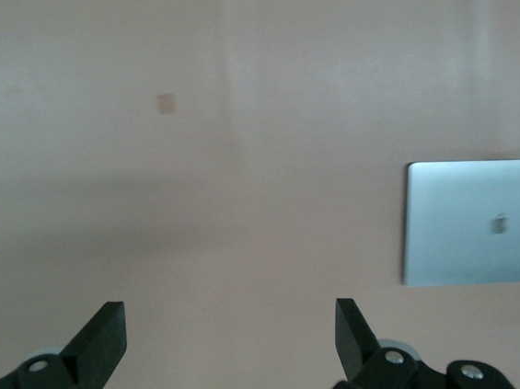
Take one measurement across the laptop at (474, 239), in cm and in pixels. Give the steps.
Real size ~ 20.8 cm
Edges: (473, 161), (476, 282)
Apparent size = sqrt((476 - 473)**2 + (282 - 161)**2) = 121 px
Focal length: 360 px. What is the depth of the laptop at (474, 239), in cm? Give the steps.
Depth = focal length * real size / apparent size = 360 * 20.8 / 121 = 61.9 cm
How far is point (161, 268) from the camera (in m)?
0.57
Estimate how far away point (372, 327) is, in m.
0.61
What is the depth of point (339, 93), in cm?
54.5
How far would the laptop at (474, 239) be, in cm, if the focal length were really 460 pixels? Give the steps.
Depth = focal length * real size / apparent size = 460 * 20.8 / 121 = 79.1 cm
